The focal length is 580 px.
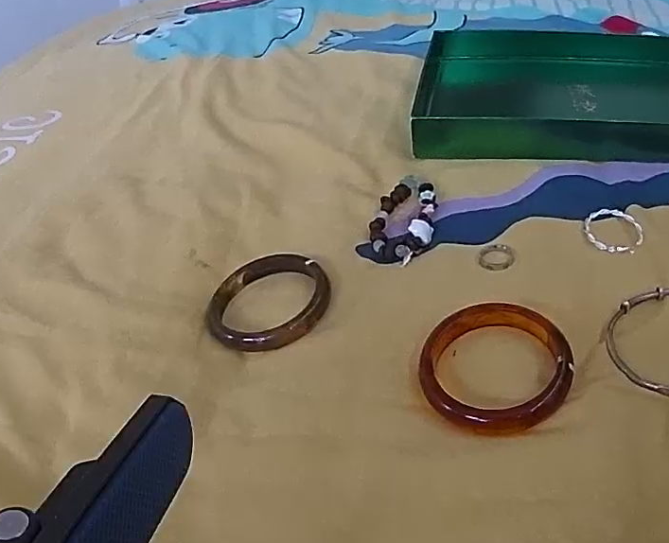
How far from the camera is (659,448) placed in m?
0.22

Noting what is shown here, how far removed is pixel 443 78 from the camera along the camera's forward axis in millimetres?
551

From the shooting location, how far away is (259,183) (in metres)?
0.45

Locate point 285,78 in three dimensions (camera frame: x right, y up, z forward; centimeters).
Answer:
(-5.8, 20.7, 60.8)

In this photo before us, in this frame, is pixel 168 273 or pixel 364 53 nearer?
pixel 168 273

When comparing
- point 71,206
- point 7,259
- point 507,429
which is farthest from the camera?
point 71,206

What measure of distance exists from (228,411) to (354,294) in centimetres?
10.4

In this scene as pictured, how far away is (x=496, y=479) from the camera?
0.761 feet

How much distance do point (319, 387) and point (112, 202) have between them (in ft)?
0.89

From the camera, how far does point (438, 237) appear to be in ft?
1.21

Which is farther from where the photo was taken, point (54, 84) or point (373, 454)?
point (54, 84)

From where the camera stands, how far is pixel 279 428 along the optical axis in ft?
0.91

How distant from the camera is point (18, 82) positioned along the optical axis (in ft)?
2.84

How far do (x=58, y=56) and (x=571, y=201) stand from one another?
3.147ft

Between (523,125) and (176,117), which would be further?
(176,117)

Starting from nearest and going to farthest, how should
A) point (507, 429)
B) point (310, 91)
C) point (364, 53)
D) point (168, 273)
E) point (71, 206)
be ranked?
point (507, 429)
point (168, 273)
point (71, 206)
point (310, 91)
point (364, 53)

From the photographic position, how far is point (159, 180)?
477 mm

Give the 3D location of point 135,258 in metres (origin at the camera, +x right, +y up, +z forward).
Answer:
(-0.140, 0.007, 0.392)

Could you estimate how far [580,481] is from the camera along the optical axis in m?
0.22

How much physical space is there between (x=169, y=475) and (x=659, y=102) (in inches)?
20.59

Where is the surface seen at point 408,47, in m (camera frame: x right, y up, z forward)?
(0.080, 0.258, 0.636)

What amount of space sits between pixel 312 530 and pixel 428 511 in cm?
4.9

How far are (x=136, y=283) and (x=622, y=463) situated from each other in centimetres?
30.3
